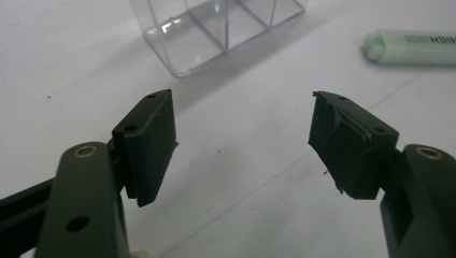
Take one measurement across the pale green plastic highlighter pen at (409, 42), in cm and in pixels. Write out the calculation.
Actual size: about 2.3 cm
Opposite edges: (409, 31), (409, 63)
Size in the image = 63 - 31 = 32 px
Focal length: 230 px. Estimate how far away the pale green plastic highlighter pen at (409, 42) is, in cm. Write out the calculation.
Depth = focal length * actual size / size in the image = 230 * 2.3 / 32 = 16.5 cm
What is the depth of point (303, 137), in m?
0.14
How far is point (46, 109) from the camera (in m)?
0.15
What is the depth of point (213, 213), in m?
0.12
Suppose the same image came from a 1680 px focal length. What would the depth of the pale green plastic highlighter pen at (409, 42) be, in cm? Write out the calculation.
Depth = focal length * actual size / size in the image = 1680 * 2.3 / 32 = 120.7 cm
